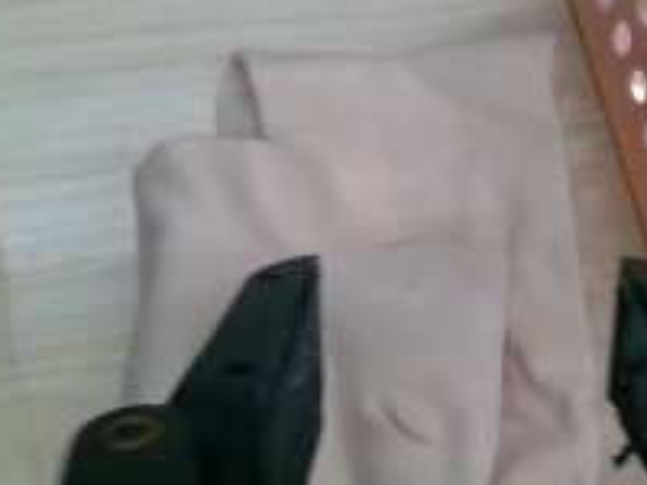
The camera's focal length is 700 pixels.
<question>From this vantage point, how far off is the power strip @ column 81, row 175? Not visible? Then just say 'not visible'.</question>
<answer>not visible</answer>
<question>The peach sock @ column 402, row 292 — depth? Not visible? Then just say 'not visible'.</question>
<answer>~6.7 inches</answer>
